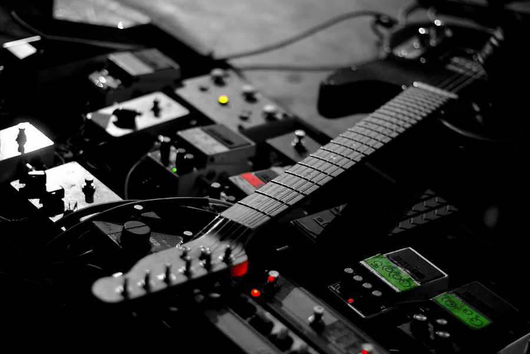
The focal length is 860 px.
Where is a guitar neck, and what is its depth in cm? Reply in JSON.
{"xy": [337, 155], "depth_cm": 99.6}
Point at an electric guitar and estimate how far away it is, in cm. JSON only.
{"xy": [268, 203], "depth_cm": 89.8}
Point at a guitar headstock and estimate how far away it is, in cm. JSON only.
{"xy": [172, 270], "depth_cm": 79.4}
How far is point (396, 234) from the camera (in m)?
0.956
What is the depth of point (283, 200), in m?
0.899
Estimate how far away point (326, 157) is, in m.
0.991
